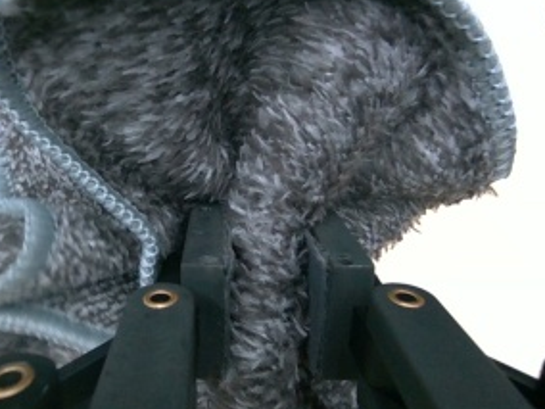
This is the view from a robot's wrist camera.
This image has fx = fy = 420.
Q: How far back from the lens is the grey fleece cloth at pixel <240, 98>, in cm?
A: About 9.1 cm from the camera.
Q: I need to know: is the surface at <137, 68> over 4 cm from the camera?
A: Yes.
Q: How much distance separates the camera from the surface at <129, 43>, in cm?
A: Its depth is about 7.5 cm.
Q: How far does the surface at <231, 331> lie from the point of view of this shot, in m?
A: 0.079 m from the camera.
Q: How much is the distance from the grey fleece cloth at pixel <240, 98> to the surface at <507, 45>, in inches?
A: Estimated: 9.8 in.
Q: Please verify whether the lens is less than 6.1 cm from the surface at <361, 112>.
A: No.
